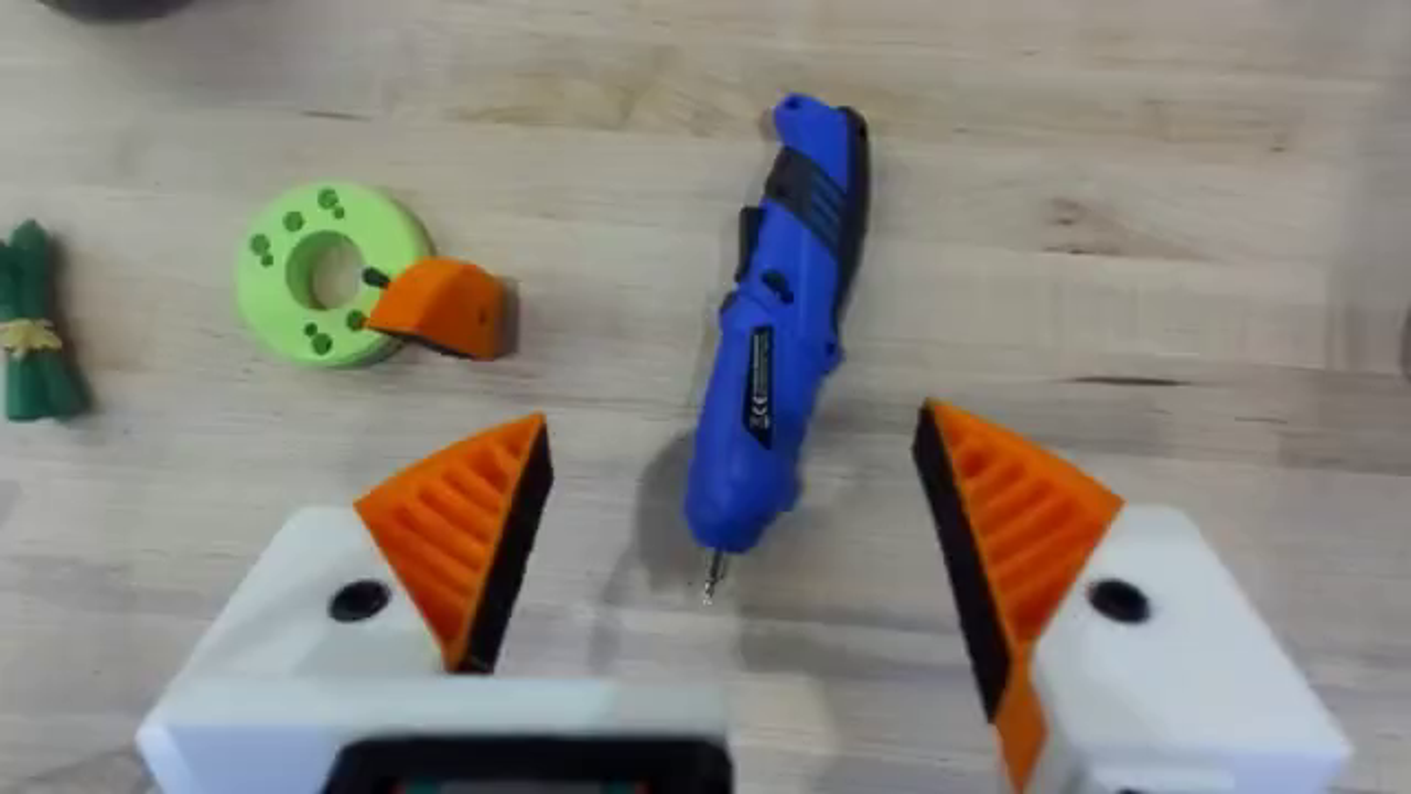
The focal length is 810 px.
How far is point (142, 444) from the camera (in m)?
0.394
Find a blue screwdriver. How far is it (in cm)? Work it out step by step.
Location: (805, 223)
Endpoints: (736, 552), (827, 107)
Size in pixels = √((827 - 736)² + (552 - 107)²) = 454 px
Physical size ≈ 19.9 cm
Distance from the camera = focal length × physical size / size in pixels = 810 × 19.9 / 454 = 35.5 cm
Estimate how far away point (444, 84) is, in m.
0.403
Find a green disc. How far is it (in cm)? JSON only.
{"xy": [331, 212], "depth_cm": 37.9}
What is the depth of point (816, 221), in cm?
35.0
